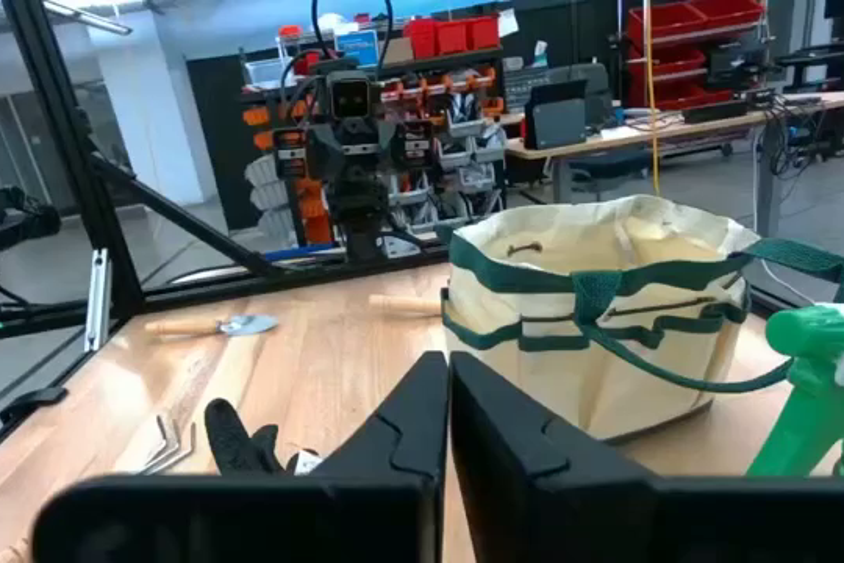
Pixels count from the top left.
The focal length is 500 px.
Figure out whether the green spray bottle at <833, 335> lies left or right of the hand. -> Hmm, right.
